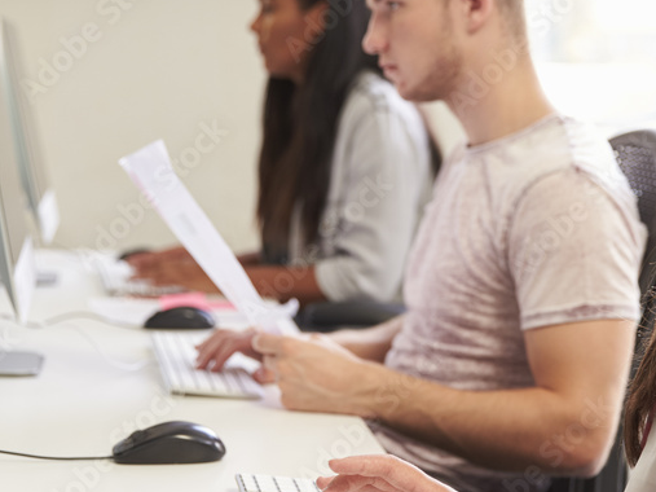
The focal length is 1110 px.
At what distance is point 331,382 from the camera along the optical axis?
146cm

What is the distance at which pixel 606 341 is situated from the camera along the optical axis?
1.36 meters

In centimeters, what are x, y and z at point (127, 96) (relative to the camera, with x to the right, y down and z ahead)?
(-65, -49, 370)

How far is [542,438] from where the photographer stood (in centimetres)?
137

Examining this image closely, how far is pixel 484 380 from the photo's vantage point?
154 cm

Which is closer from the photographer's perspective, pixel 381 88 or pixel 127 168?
pixel 127 168

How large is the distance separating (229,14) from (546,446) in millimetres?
2526

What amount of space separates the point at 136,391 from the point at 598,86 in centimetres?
231

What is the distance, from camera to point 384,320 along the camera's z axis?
6.88 feet

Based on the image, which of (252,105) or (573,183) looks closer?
(573,183)

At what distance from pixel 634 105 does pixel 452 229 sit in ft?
6.69

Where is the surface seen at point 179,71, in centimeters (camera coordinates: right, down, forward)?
(-48, -57, 367)

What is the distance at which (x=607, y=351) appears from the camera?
53.6 inches

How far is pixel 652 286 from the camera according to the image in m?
1.43

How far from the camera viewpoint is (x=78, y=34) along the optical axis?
3676mm

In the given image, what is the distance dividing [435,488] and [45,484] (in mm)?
413

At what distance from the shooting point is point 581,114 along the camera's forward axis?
3.49m

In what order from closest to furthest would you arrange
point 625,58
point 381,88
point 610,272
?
point 610,272 < point 381,88 < point 625,58

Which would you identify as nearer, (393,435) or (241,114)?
(393,435)

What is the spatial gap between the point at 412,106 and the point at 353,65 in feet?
0.57

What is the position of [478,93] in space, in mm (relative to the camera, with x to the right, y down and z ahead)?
(224, -227, 1640)

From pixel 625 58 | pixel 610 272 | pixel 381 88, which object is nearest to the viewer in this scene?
pixel 610 272

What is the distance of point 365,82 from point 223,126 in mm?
1192
